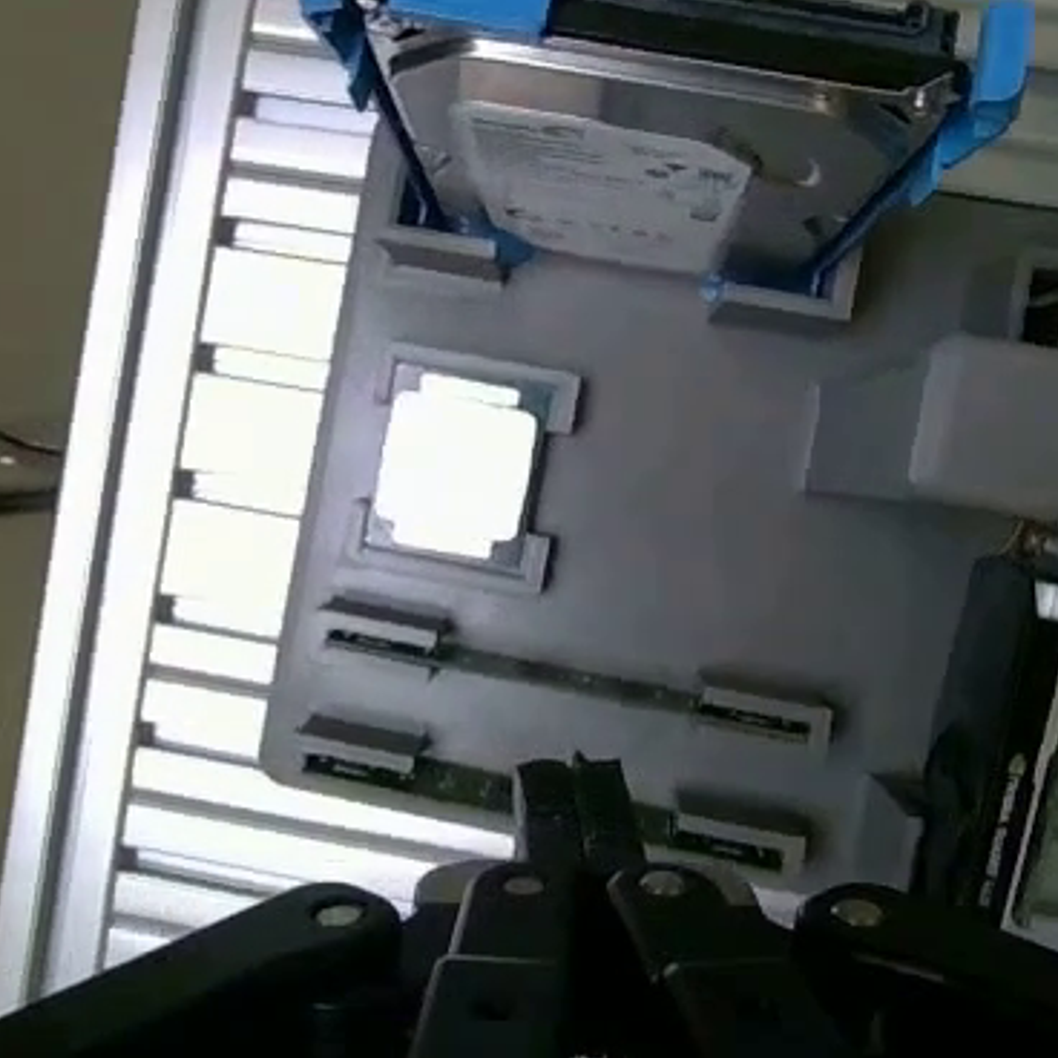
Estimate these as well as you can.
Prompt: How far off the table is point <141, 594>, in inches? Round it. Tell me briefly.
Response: Relative to the table, the height of point <141, 594> is 0 inches.

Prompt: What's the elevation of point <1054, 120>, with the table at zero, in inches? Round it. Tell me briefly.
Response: Point <1054, 120> is 0 inches above the table.

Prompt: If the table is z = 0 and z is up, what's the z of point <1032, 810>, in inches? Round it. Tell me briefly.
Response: Measured up from the table, point <1032, 810> is at 3 inches.

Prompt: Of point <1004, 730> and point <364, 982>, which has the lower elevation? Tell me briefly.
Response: The one that's lower is point <1004, 730>.

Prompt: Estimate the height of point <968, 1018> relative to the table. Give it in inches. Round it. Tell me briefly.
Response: Point <968, 1018> is 10 inches above the table.

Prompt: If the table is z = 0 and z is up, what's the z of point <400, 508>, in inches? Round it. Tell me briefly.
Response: Measured up from the table, point <400, 508> is at 1 inch.

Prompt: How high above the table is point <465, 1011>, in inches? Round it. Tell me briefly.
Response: Relative to the table, the height of point <465, 1011> is 10 inches.

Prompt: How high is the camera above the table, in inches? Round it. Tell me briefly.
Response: The lens's height over the table is 14 inches.

